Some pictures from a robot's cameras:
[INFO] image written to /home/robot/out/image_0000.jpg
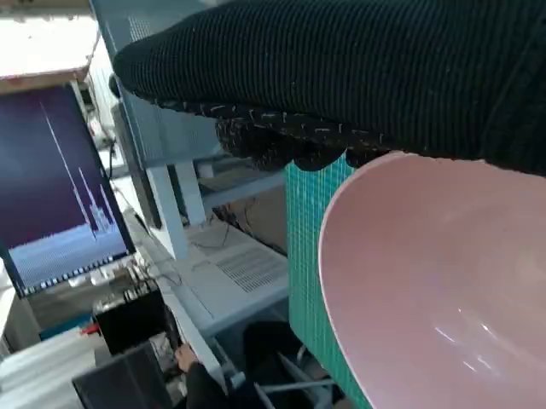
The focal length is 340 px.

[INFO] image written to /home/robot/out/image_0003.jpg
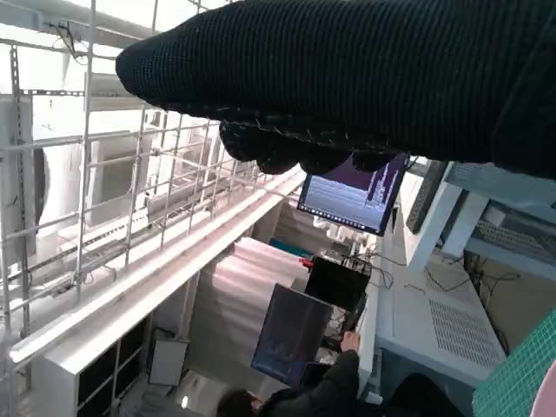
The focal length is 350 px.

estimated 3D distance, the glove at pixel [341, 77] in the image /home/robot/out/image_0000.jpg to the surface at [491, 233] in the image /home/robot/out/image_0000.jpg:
15cm
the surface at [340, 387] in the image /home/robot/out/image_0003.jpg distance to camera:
117cm
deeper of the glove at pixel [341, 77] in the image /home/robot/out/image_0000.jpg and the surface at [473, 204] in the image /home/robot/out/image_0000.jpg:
the surface at [473, 204] in the image /home/robot/out/image_0000.jpg
